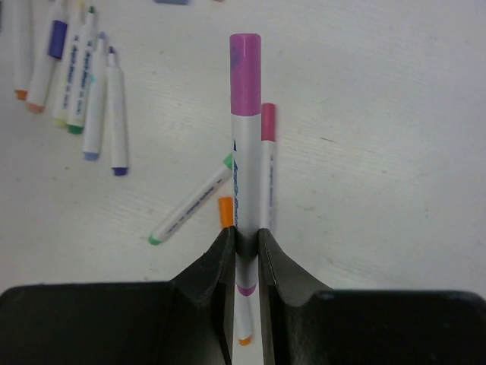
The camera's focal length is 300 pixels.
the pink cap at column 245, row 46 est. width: 1.2 cm
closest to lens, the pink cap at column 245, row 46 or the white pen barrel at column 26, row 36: the pink cap
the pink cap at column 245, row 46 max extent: 3.0 cm
